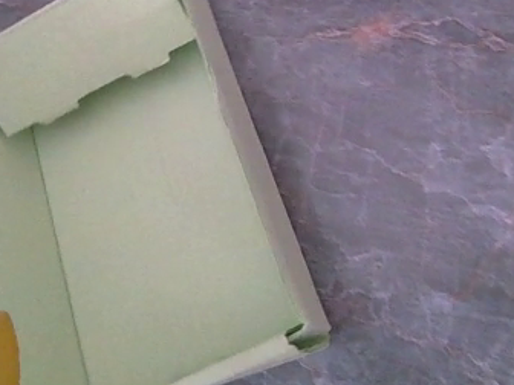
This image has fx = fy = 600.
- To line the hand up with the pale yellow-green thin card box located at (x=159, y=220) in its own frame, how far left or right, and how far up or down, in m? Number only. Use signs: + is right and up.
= (-0.046, -0.073)
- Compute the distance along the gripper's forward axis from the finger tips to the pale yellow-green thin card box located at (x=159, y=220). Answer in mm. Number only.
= 128
